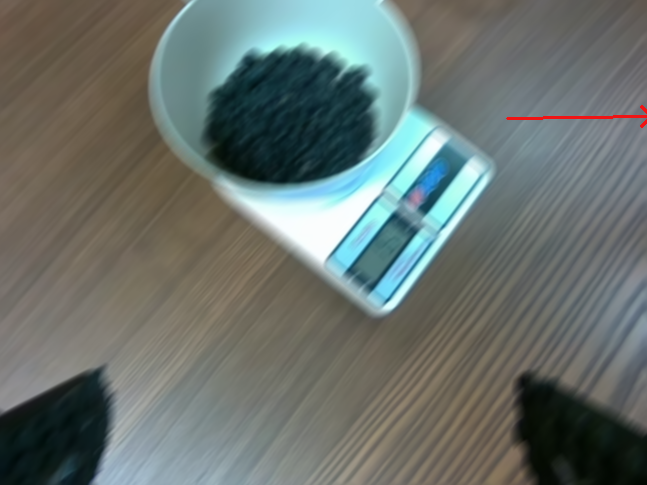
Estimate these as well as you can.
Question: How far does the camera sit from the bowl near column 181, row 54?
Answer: 30.1 centimetres

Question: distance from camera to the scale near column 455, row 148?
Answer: 35.2 centimetres

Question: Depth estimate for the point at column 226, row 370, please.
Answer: 32.8 centimetres

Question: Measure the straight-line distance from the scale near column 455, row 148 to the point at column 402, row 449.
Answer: 23.3 centimetres

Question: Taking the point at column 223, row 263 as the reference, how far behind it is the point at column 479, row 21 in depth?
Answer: 6.0 centimetres

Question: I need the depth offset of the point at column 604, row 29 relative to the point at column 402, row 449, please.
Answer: 9.2 centimetres

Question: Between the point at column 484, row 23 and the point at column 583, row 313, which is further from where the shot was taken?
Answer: The point at column 484, row 23

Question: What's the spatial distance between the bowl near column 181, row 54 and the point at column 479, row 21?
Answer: 27.9 centimetres

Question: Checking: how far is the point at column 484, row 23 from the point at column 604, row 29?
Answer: 11.2 centimetres

